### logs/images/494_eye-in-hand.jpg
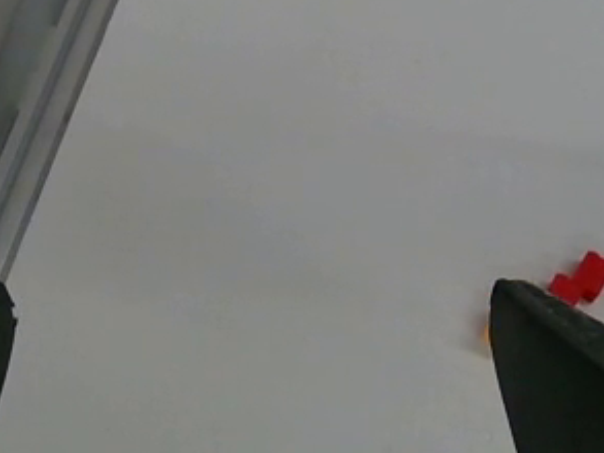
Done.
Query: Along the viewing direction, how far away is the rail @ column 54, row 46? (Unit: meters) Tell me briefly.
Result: About 0.545m from the camera.
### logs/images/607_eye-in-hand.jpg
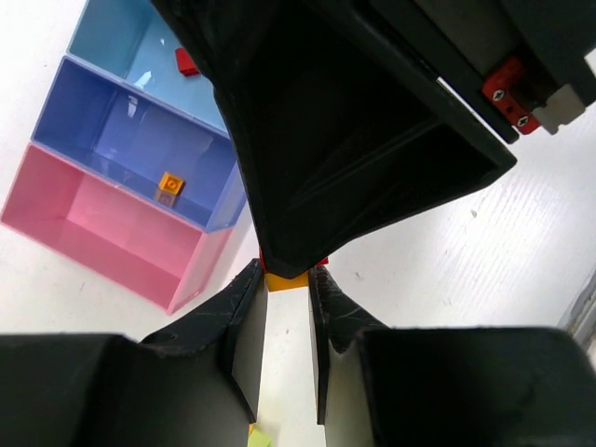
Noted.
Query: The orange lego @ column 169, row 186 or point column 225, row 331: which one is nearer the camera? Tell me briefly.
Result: It looks like point column 225, row 331 is nearer.
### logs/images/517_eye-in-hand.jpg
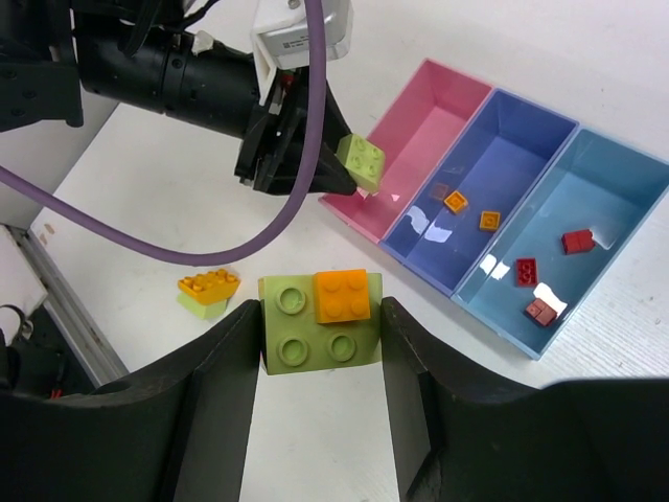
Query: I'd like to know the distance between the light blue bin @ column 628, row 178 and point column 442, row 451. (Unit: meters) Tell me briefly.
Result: About 0.352m, straight-line.
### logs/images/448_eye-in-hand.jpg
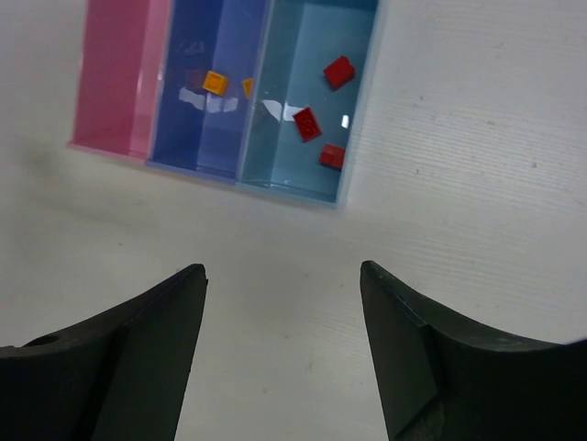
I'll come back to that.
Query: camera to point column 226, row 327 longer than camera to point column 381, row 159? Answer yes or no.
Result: Yes.
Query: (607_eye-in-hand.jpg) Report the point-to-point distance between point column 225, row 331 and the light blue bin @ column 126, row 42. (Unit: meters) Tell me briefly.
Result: My estimate is 0.350m.
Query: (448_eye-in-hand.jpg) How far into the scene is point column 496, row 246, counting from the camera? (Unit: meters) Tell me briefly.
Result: 0.290m from the camera.
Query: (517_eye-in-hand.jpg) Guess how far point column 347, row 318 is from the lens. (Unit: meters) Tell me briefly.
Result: The camera is 0.133m from point column 347, row 318.
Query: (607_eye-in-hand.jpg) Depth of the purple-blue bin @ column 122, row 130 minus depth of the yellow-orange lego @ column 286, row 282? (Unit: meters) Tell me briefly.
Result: My estimate is 0.221m.
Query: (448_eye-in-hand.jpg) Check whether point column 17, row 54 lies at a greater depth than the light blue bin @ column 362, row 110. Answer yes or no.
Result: Yes.
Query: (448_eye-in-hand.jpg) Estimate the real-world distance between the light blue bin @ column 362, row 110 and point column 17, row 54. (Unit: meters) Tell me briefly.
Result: About 0.367m, straight-line.
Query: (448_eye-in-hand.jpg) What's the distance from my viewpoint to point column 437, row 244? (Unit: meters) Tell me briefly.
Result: Close to 0.300m.
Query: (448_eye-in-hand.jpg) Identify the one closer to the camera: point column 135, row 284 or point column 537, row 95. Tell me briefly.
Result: Point column 537, row 95 is closest.
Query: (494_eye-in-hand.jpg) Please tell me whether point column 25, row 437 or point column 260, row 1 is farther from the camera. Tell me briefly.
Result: point column 260, row 1
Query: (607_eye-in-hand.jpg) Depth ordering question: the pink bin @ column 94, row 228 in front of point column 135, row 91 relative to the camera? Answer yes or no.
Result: No.
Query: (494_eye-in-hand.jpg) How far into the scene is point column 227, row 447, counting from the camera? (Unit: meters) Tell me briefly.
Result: Around 0.417m.
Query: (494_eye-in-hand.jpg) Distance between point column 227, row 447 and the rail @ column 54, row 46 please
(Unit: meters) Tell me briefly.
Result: ~0.300m
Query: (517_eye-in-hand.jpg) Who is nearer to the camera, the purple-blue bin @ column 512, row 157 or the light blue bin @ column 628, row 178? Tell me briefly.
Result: The light blue bin sits closer.
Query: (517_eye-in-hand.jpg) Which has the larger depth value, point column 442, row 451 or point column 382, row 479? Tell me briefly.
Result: I think point column 382, row 479.
